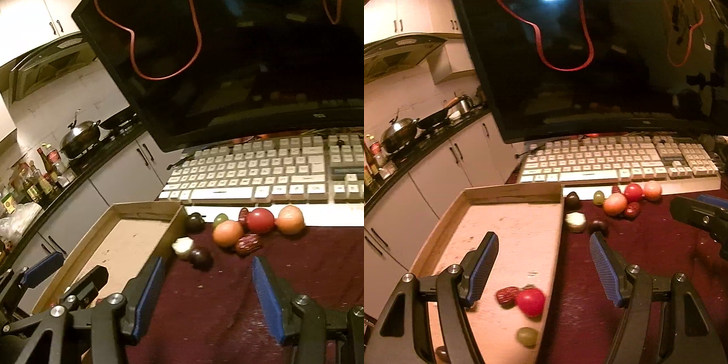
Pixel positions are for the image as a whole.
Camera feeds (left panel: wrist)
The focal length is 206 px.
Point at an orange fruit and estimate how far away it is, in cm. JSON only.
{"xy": [228, 233], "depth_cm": 22.9}
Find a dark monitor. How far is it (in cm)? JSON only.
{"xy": [276, 56], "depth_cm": 22.2}
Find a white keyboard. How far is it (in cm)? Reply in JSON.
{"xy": [293, 176], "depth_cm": 25.4}
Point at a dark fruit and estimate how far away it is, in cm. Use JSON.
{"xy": [200, 258], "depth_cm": 23.0}
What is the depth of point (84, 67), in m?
1.151
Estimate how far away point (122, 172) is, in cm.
105.8
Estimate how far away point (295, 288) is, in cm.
17.1
